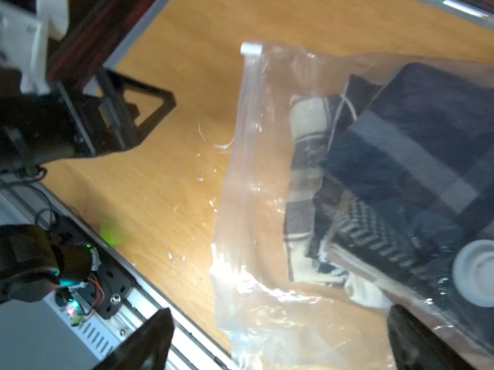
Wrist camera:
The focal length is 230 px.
remaining gripper advance to the vacuum bag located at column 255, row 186? (Unit: inches)
=> 11.8 inches
Is the round white valve disc at a distance of less than 20 inches from the tips of the gripper fingers? (yes/no)
=> Yes
move needed by the fingertips to reach the scarf, gripper frame
(Unit: inches)
=> 6.8 inches right, 1.1 inches up, 7.0 inches forward
quick check: the vacuum bag left or right of the tool tip
=> Left
